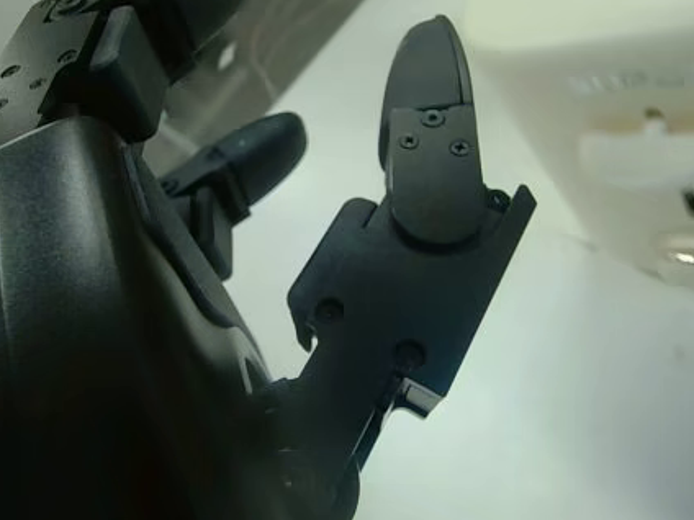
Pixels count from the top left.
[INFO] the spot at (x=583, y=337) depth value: 263 mm.
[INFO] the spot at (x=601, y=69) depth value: 143 mm.
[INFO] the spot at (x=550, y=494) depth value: 238 mm.
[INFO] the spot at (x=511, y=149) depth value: 344 mm.
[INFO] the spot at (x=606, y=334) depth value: 258 mm.
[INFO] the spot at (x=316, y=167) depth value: 466 mm.
